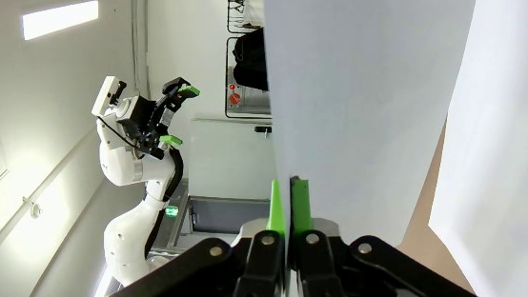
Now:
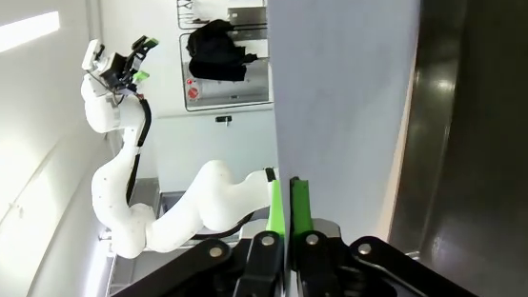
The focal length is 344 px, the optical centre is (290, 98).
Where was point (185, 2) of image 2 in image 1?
[236, 4]
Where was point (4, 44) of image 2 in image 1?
[34, 31]
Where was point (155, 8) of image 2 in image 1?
[204, 6]
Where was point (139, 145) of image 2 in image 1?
[165, 199]
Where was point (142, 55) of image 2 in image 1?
[175, 105]
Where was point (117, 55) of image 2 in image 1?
[142, 99]
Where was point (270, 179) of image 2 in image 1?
hidden
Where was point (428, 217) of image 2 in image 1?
out of view
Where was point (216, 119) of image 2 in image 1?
[256, 129]
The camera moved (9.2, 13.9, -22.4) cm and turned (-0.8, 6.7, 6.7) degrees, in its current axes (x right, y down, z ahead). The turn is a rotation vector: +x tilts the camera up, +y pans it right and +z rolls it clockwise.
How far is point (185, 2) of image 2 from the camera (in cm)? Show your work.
Same point in image 1: (236, 4)
Lens distortion: too large to triangulate
Estimated depth: about 413.1 cm
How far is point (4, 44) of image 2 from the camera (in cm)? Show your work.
Same point in image 1: (34, 31)
Lens distortion: too large to triangulate
Estimated depth: about 195.9 cm
